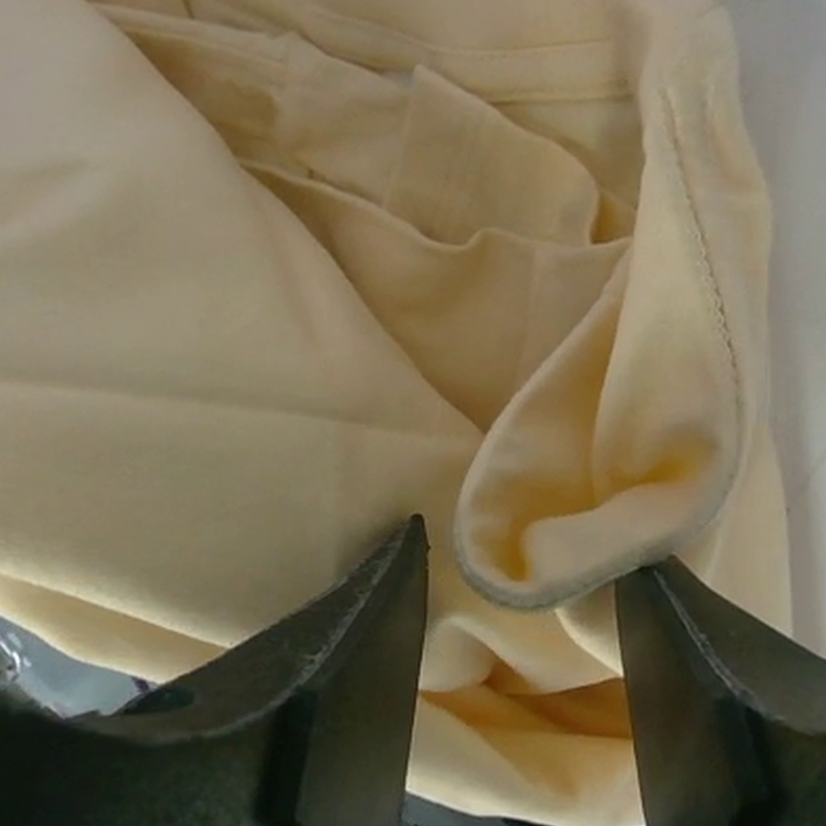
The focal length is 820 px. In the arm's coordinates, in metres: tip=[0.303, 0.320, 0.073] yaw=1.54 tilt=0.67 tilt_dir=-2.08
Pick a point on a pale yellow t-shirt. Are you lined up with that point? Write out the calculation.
Pale yellow t-shirt: pixel (285, 237)
Going straight down, the gripper lands at: (667, 401)
Offset right in the image ≈ -0.061 m
Offset up in the image ≈ 0.043 m
Image right, in the arm's axes = (cos(yaw), sin(yaw)) = (cos(1.54), sin(1.54)) = (0.031, 1.000)
Image up, in the arm's axes = (-sin(yaw), cos(yaw)) = (-1.000, 0.031)
Move = offset right × image right + offset up × image up = -0.061 × (0.031, 1.000) + 0.043 × (-1.000, 0.031) = (-0.045, -0.060) m
Goal = tip + move = (0.303, 0.320) + (-0.045, -0.060) = (0.258, 0.260) m
Distance to move = √((-0.045)² + (-0.060)²) = 0.075 m
Lined up (within 0.02 m)? 0.075 ≥ 0.02, so no
